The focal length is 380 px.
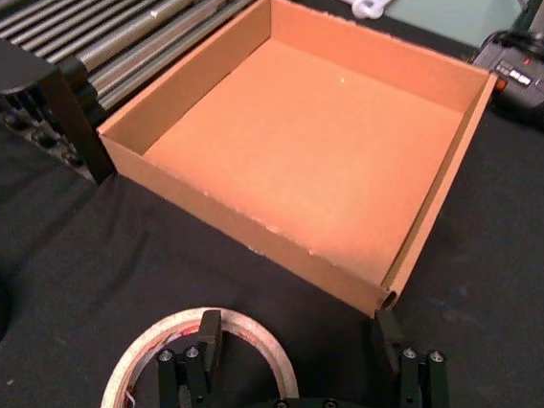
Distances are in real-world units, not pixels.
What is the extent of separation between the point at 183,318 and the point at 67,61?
0.152 metres

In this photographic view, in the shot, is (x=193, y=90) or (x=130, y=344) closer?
(x=130, y=344)

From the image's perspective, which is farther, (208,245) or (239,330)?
(208,245)

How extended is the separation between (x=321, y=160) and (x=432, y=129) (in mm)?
95

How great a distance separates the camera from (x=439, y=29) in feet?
1.192

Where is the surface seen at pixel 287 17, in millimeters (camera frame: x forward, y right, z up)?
(333, 14, 164)

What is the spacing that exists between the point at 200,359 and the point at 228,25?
25.4 centimetres

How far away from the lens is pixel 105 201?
25.3 centimetres

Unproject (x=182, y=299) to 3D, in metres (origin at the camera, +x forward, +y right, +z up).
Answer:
(0.214, -0.050, -0.054)

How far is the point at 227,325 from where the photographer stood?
200 millimetres

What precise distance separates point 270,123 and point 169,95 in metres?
0.077

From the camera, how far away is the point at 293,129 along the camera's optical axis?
0.288 meters

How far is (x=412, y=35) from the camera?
0.362m

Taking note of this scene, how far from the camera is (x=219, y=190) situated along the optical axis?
256 mm

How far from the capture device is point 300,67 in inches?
13.08

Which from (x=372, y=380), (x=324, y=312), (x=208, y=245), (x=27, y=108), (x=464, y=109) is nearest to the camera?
(x=372, y=380)

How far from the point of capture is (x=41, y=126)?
0.263m

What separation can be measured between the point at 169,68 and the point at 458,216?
226 millimetres

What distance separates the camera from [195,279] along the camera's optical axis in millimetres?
221

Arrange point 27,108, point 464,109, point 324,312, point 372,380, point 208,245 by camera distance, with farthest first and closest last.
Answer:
point 464,109 > point 27,108 > point 208,245 > point 324,312 > point 372,380

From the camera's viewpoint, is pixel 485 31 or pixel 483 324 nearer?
pixel 483 324

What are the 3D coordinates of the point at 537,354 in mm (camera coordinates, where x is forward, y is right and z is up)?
(194, 143, -81)

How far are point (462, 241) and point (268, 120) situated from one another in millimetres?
164
